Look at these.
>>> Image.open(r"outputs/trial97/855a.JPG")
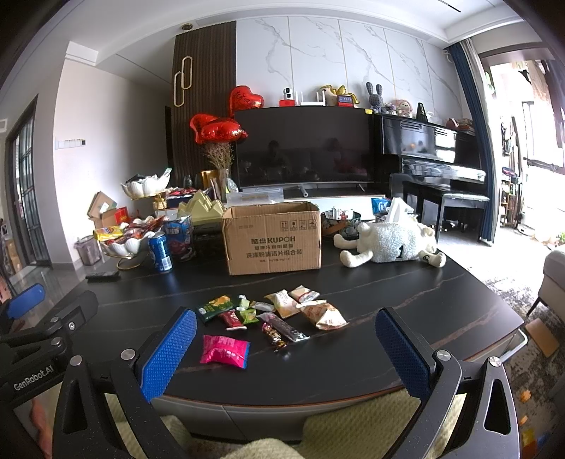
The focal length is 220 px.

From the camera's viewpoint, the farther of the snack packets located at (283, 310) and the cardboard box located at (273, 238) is the cardboard box.
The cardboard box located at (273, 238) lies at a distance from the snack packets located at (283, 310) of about 7.2 inches.
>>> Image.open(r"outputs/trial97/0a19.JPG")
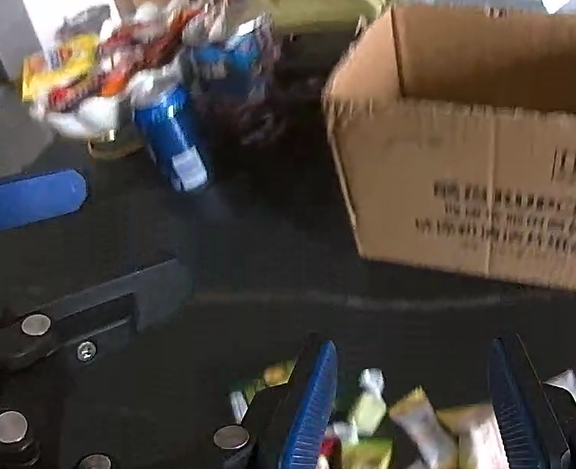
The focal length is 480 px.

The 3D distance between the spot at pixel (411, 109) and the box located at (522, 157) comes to 2.7 inches.
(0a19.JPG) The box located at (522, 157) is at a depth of 9.3 inches.
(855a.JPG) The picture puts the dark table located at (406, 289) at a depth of 17.4 inches.
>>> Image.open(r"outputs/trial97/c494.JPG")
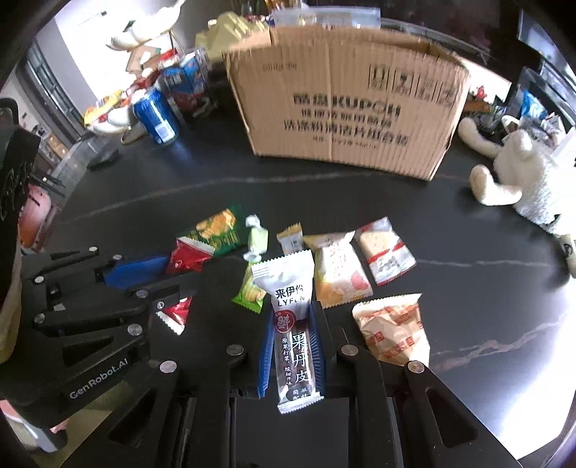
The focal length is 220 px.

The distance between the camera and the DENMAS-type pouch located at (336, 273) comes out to 7.4 inches.
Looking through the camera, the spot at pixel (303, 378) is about 4.2 inches away.
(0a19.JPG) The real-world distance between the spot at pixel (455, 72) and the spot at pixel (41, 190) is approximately 13.1 inches.
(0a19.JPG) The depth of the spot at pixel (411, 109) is 9.8 inches.
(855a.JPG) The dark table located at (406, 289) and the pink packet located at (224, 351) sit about 15.9 inches from each other.
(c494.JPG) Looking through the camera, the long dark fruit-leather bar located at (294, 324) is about 4.5 inches away.
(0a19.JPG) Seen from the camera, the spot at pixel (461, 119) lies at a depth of 9.4 inches.
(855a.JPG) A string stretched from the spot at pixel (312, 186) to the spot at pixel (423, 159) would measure 40.3 inches.
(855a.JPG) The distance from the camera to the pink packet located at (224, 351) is 11.4 inches.
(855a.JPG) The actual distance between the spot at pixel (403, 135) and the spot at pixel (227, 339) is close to 81.0 inches.
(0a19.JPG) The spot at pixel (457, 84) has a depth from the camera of 14.8 inches.
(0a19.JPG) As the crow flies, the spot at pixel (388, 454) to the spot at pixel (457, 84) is 11.8 inches.
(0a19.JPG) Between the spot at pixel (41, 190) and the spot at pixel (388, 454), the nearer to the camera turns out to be the spot at pixel (41, 190).
